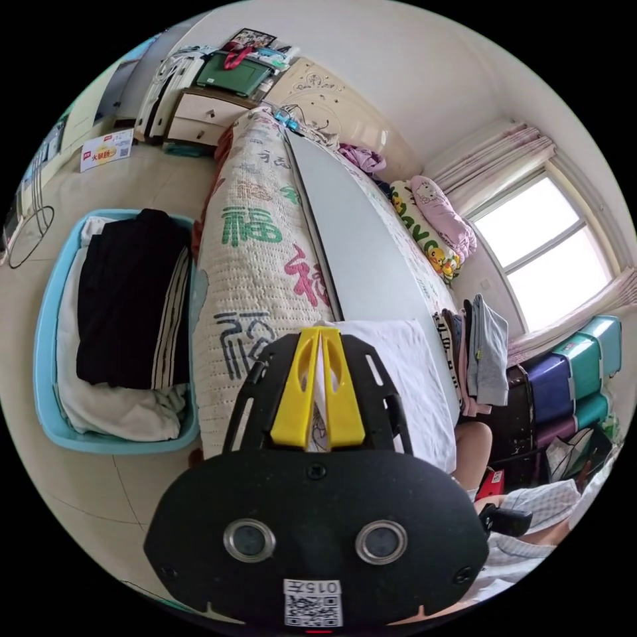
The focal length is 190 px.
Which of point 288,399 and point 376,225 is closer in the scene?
point 288,399

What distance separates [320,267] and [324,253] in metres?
0.03

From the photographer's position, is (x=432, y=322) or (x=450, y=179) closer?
(x=432, y=322)

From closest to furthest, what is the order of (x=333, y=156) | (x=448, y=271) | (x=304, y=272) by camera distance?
(x=304, y=272) < (x=333, y=156) < (x=448, y=271)

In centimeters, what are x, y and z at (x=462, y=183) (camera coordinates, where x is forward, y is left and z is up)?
(139.2, -165.2, 162.9)

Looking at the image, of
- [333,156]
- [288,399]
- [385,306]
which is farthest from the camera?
[333,156]

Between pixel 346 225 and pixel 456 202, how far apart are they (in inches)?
83.38

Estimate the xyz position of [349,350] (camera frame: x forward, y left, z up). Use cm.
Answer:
(10.0, -1.6, -1.5)

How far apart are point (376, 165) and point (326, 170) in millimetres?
1371

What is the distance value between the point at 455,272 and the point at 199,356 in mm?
2186

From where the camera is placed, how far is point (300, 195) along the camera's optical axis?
42.0 centimetres

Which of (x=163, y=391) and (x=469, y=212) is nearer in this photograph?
(x=163, y=391)

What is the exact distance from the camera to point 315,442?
7.11 inches

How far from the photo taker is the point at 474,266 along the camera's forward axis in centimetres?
152.6

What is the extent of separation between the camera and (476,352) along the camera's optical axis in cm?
55.5

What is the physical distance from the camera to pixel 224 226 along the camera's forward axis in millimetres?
259

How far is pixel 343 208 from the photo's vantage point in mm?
525

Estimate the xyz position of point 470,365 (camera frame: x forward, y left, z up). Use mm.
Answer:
(562, -567, -157)

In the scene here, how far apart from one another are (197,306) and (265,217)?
19.9 cm

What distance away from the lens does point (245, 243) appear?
252 mm

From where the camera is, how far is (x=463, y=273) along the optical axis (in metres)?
1.64

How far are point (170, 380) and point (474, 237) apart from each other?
6.969 feet

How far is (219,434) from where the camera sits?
15.6cm
